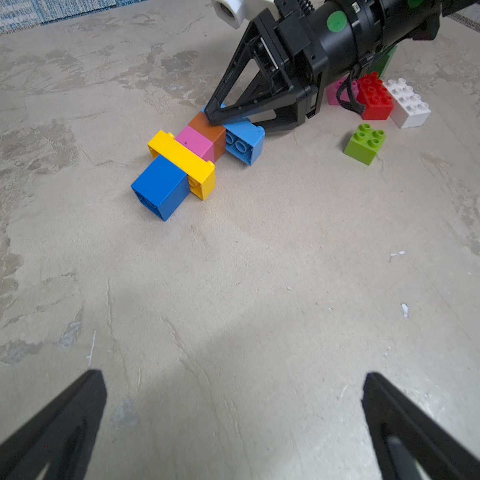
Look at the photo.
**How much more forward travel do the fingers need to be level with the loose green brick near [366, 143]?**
Roughly 9.2 in.

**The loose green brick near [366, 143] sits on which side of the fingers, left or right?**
Right, as far as I can tell.

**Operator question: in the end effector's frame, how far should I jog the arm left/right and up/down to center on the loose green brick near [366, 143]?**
Shift 5.4 in to the right and 1.5 in up.

